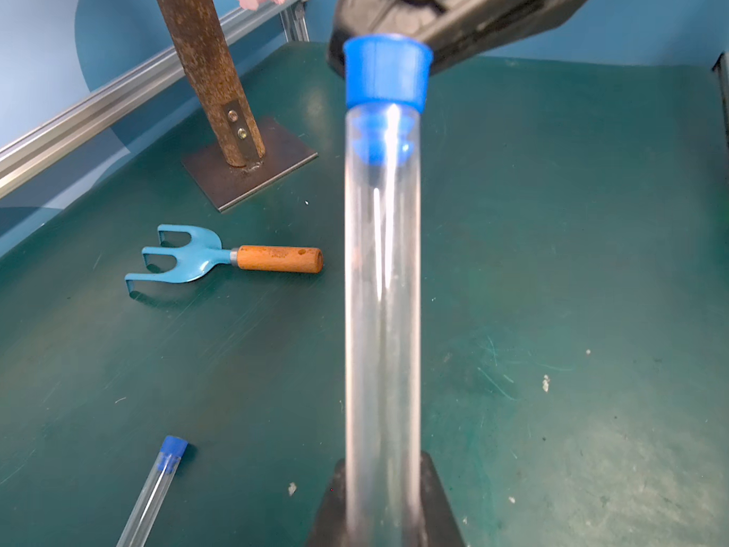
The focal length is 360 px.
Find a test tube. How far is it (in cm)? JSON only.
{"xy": [389, 523], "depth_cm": 6.4}
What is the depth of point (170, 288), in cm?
33.9
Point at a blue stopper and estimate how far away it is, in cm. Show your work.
Pixel: (379, 69)
Endpoints: (345, 70), (429, 74)
Apparent size = sqrt((429 - 345)^2 + (74 - 70)^2) = 84 px
Real size ≈ 1.5 cm
Distance from the camera = focal length * real size / apparent size = 360 * 1.5 / 84 = 6.4 cm
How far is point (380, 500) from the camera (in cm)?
6.3
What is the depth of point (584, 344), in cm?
26.6
